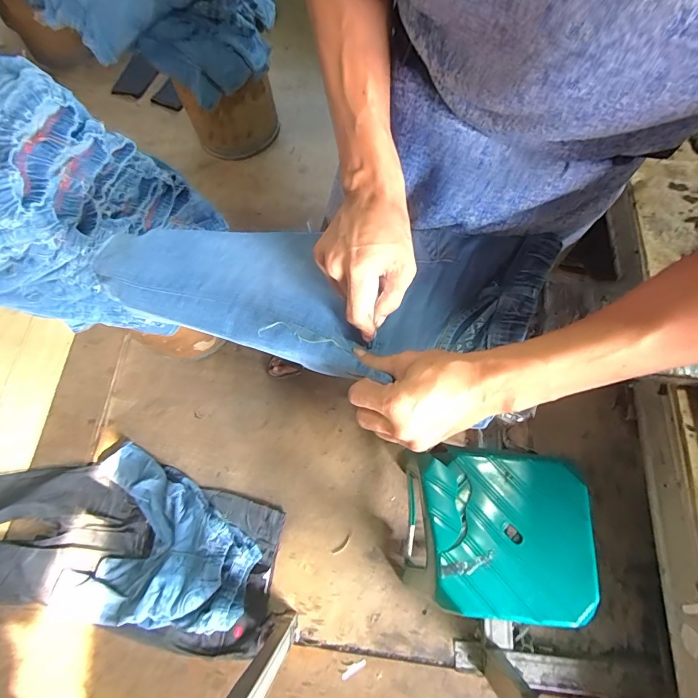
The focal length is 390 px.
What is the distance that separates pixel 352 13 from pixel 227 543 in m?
1.180

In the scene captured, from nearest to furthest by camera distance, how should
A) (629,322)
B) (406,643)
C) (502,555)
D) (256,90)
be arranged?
1. (629,322)
2. (502,555)
3. (406,643)
4. (256,90)

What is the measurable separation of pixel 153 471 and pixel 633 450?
4.791ft

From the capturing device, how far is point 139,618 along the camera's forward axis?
1065mm

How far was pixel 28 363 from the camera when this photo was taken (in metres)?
1.496

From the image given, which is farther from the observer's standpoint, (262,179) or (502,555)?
(262,179)

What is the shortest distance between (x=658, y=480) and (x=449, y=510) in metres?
0.376

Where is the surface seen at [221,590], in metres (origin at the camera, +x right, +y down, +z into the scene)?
(-0.345, 0.655, 1.059)

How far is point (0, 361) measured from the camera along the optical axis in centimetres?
146.8

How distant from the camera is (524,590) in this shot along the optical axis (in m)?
0.690

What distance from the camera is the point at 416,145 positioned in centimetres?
36.7

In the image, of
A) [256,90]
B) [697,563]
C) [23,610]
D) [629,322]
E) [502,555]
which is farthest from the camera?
[256,90]

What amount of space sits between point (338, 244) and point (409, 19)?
17.5 centimetres

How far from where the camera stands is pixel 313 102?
181.8 cm

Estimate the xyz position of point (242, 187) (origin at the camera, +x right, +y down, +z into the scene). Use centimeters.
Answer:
(-46.3, -70.1, 169.5)

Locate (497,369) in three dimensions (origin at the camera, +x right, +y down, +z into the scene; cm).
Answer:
(12.3, 1.7, 32.3)

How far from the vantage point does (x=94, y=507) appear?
4.010ft

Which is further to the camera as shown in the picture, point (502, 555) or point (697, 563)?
point (502, 555)

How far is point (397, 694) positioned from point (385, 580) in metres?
0.263

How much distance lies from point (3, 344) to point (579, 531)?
1.928 m

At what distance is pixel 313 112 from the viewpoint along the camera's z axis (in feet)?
5.927

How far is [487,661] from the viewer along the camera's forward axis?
3.274 ft

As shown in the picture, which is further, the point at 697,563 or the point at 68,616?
the point at 68,616
